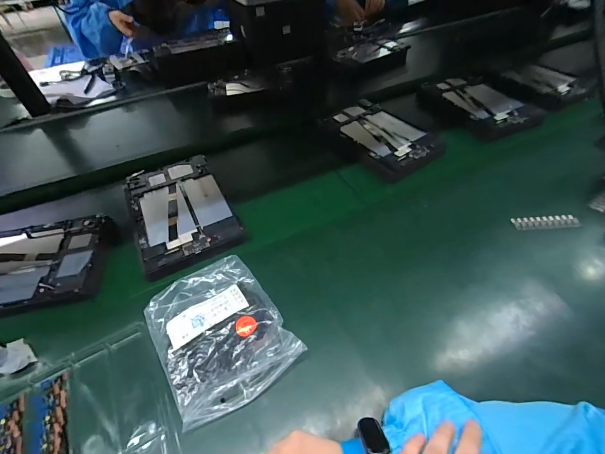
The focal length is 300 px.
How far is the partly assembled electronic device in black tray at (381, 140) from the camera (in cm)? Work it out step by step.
Edge pixels: (331, 115), (426, 164)
Actual size ≈ 22.4 cm
Size in pixels = sqrt((426 - 331)^2 + (164 - 115)^2) = 107 px
Distance = focal length * actual size / size in pixels = 300 * 22.4 / 107 = 62.8 cm
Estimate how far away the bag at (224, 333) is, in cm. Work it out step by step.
Edge pixels: (175, 404), (304, 342)
Actual size ≈ 17.1 cm
Size in pixels = sqrt((304 - 175)^2 + (404 - 342)^2) = 143 px
Distance = focal length * actual size / size in pixels = 300 * 17.1 / 143 = 35.9 cm
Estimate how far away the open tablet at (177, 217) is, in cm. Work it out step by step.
Edge pixels: (140, 262), (240, 220)
Actual size ≈ 18.3 cm
Size in pixels = sqrt((240 - 140)^2 + (262 - 220)^2) = 108 px
Distance = focal length * actual size / size in pixels = 300 * 18.3 / 108 = 50.8 cm
